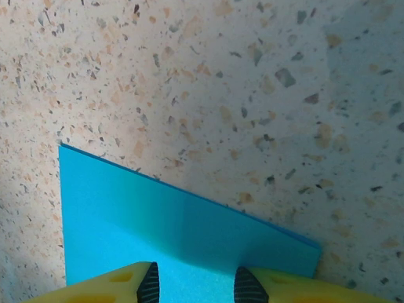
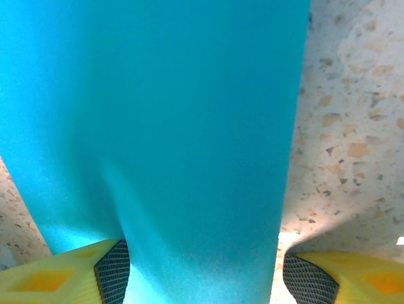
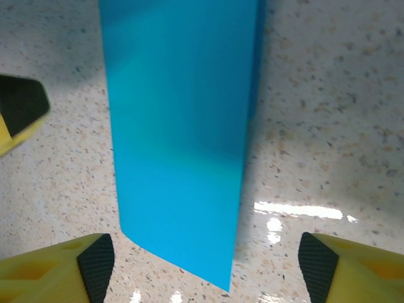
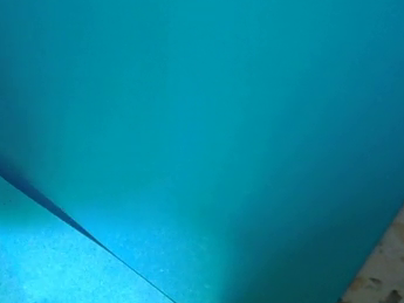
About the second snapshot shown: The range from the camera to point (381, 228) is 72 millimeters.
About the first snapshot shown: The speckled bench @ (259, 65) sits 72 millimeters from the camera.
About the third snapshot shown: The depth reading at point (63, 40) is 176 millimeters.
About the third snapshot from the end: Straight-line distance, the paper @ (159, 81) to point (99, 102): 17 millimeters.
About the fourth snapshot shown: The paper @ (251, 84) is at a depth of 71 millimeters.
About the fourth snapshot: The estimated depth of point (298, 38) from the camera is 66 millimeters.
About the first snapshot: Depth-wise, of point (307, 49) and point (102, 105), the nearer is point (307, 49).
